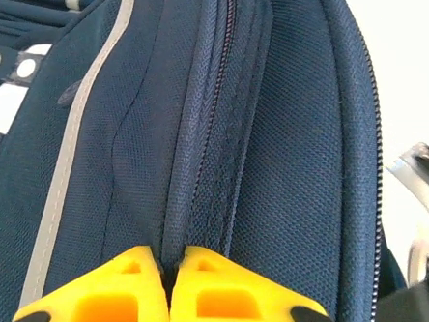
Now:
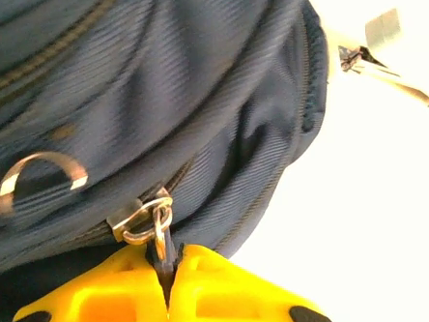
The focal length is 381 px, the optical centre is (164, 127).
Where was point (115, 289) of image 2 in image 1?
moved
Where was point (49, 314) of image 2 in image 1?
on the gripper
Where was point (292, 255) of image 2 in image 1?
out of view
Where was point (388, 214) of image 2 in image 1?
out of view
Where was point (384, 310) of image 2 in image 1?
out of view
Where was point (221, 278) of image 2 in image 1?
on the gripper
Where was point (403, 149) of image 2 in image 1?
out of view
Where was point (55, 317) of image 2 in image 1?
on the gripper
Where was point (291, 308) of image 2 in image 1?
on the gripper
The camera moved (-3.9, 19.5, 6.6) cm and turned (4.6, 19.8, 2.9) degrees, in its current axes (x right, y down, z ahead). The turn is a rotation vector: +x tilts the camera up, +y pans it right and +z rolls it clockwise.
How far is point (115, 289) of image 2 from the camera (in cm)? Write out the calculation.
In image 1: it moved, so can't triangulate
Depth ≈ 7.2 cm
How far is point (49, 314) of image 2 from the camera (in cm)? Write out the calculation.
In image 1: it moves with the camera, so can't triangulate
Depth ≈ 6.2 cm
